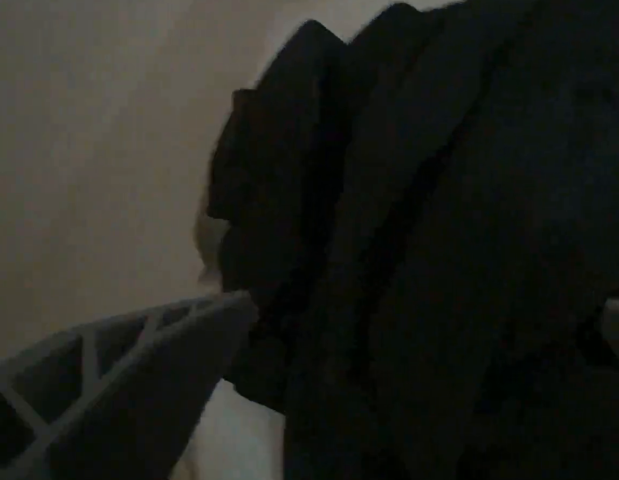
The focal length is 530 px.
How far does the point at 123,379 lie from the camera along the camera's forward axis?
0.270 ft

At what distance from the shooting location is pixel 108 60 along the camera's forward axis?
0.496 metres

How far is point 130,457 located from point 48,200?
1.606 feet

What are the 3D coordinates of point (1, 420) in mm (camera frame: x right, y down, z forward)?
(-43, 25, 76)

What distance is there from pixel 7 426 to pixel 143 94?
0.498m

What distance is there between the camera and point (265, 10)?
0.453m

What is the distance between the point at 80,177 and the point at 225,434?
12.74 inches

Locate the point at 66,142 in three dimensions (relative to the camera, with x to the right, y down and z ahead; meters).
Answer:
(-0.228, -0.087, 0.507)

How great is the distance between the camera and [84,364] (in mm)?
84

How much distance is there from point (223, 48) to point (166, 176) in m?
0.128

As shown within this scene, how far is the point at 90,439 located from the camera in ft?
0.250

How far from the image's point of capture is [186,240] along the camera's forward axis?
1.319ft

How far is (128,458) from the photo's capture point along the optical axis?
85 millimetres

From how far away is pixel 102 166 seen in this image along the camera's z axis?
0.535 metres

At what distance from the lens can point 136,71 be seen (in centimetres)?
51.6

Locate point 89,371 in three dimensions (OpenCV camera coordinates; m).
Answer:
(-0.032, 0.019, 0.083)
